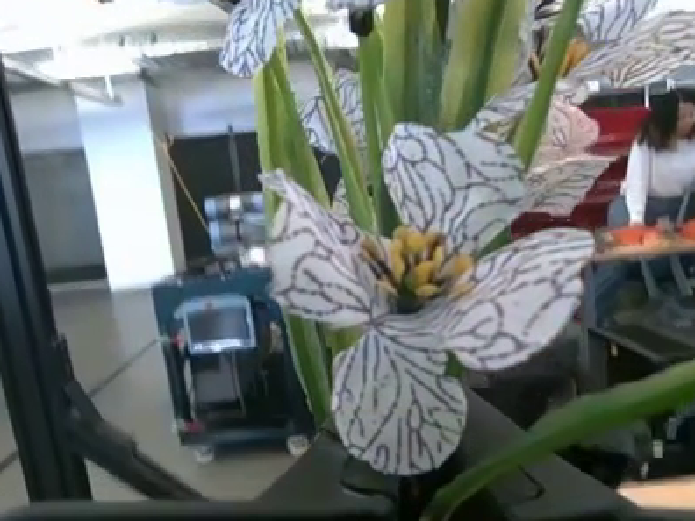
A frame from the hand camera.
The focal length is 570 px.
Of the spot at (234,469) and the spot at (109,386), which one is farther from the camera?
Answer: spot at (109,386)
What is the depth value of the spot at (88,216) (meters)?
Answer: 4.33
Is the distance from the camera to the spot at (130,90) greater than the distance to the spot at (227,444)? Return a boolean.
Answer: true
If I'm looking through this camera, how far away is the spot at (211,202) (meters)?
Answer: 2.37
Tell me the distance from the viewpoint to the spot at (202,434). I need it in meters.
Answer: 2.48
